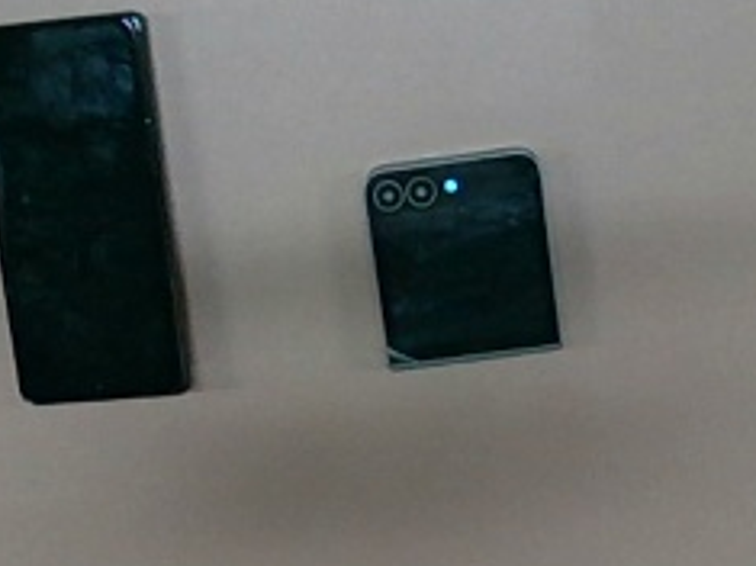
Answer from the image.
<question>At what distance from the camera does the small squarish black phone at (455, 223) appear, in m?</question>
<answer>0.500 metres.</answer>
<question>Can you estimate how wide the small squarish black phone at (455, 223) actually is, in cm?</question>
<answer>7.0 centimetres.</answer>
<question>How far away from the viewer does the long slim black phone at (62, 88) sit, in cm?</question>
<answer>49.6 centimetres.</answer>
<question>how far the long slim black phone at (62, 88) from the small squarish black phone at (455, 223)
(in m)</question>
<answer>0.165 metres.</answer>
